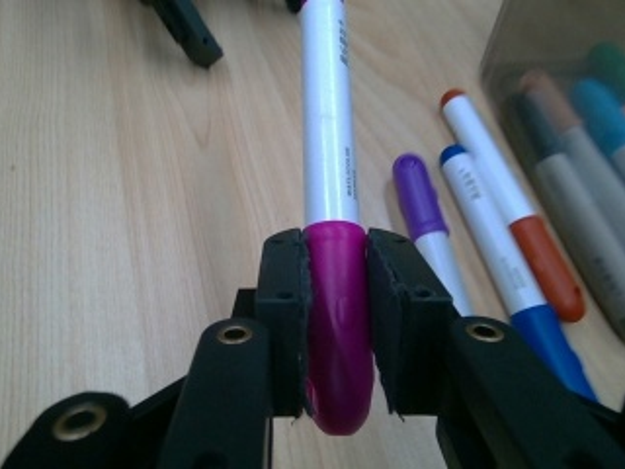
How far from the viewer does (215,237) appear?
0.191 m

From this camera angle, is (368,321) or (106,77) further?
(106,77)

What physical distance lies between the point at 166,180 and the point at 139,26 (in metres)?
0.128

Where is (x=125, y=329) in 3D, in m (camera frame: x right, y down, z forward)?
(-0.074, 0.038, 0.166)

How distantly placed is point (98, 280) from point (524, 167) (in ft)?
0.709

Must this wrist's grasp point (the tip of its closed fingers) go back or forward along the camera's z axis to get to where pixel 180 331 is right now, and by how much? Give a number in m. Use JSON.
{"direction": "forward", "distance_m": 0.055}

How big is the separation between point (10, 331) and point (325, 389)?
0.141 metres

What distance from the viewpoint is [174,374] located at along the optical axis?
0.522 feet

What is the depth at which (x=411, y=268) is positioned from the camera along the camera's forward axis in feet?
0.274

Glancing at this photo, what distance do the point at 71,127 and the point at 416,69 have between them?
0.662 ft

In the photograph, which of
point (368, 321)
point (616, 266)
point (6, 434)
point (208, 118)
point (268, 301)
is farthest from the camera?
point (208, 118)

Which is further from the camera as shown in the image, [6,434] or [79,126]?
[79,126]

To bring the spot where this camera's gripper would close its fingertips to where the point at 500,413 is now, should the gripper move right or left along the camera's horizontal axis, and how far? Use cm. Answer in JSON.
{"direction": "right", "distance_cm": 1.8}

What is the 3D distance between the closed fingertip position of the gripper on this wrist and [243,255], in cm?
8.3

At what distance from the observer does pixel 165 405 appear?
0.064m

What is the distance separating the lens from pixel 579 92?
188 mm

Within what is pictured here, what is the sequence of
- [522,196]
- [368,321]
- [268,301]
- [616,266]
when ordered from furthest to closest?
[522,196], [616,266], [368,321], [268,301]

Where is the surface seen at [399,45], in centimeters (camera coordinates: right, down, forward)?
(5.6, -12.2, 27.6)

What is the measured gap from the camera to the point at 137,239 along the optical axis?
0.187 m

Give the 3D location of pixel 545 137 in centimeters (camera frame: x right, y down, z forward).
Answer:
(11.6, -4.8, 21.5)

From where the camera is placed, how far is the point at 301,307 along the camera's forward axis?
0.246 ft

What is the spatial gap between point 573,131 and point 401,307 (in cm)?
17.2

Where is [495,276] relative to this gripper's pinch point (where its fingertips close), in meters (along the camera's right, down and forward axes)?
(0.073, 0.011, 0.072)

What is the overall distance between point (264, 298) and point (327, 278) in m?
0.026

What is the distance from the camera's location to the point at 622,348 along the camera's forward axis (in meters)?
0.180

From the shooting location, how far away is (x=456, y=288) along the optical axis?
17.4 centimetres

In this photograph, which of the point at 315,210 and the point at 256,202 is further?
the point at 256,202
